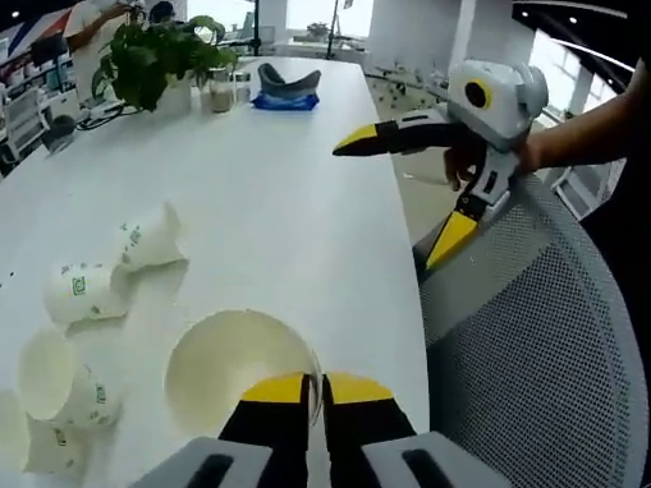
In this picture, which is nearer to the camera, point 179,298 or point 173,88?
point 179,298

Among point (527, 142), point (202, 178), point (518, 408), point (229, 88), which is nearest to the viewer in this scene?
point (518, 408)

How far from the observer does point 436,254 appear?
0.644ft

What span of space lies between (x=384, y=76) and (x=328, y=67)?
3134 mm

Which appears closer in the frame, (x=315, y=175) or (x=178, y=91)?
(x=315, y=175)

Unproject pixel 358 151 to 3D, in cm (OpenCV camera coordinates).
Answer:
(3.3, -9.2, 25.8)

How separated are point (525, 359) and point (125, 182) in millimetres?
614

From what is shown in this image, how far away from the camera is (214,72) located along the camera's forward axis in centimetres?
55.4

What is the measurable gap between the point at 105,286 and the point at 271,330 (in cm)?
19.2

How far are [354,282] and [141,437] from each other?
26.9 cm

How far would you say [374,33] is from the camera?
11.631 feet

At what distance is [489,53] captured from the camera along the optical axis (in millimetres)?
2950

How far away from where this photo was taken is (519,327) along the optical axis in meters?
0.193

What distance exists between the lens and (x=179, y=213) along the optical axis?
34.2cm

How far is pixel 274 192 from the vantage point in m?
0.394

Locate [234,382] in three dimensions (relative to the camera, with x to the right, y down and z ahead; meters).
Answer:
(-0.043, 0.066, 0.113)

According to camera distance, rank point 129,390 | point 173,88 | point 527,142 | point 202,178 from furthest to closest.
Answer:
point 173,88, point 202,178, point 527,142, point 129,390

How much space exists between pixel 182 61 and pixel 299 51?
290.8cm

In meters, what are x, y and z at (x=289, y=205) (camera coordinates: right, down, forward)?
(-0.050, -0.054, 0.375)

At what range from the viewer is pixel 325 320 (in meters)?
0.259

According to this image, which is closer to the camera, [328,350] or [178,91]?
[328,350]

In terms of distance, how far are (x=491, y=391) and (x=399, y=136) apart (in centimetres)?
25.7

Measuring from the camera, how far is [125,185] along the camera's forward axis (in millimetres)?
381
